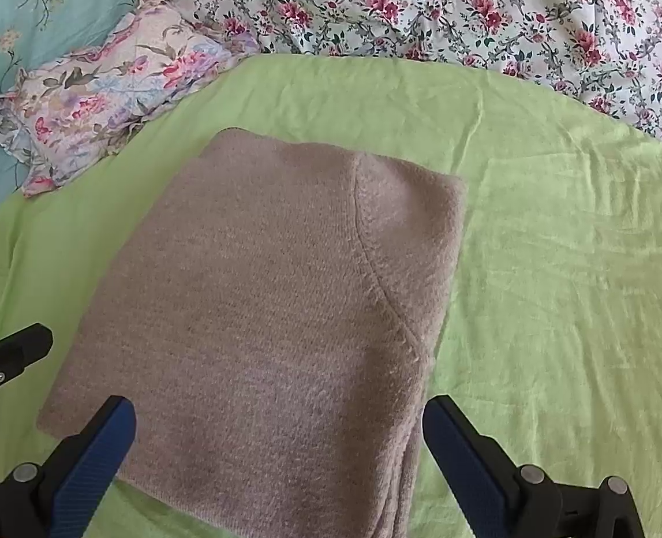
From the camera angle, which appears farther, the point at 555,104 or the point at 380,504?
the point at 555,104

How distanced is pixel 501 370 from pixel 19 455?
363 mm

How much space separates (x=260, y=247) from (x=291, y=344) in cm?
6.9

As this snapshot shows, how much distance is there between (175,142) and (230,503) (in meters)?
0.422

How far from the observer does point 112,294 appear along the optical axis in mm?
197

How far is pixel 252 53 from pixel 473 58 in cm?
35.2

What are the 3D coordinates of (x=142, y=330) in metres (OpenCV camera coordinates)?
(-0.108, 0.035, 0.181)

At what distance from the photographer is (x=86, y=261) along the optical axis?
0.987 feet

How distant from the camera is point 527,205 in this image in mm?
289

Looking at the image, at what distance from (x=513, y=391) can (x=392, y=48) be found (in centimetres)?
47.8

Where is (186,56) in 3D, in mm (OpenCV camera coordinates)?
(-218, -355, 469)

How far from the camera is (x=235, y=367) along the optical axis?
169 millimetres

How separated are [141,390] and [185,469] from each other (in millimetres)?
51

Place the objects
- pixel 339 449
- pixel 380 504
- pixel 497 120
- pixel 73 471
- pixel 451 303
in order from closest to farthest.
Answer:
1. pixel 73 471
2. pixel 380 504
3. pixel 339 449
4. pixel 451 303
5. pixel 497 120

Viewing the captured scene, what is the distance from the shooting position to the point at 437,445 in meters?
0.098

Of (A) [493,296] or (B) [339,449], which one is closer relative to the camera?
(B) [339,449]

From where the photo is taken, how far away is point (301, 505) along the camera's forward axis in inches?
5.24

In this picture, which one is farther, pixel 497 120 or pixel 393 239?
pixel 497 120

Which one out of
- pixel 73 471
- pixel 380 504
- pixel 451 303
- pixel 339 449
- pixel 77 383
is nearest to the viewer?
pixel 73 471

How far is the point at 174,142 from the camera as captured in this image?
16.30 inches

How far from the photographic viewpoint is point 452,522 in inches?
5.73

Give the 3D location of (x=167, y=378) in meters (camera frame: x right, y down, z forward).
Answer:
(-0.087, 0.058, 0.169)

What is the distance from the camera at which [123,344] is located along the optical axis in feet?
0.585
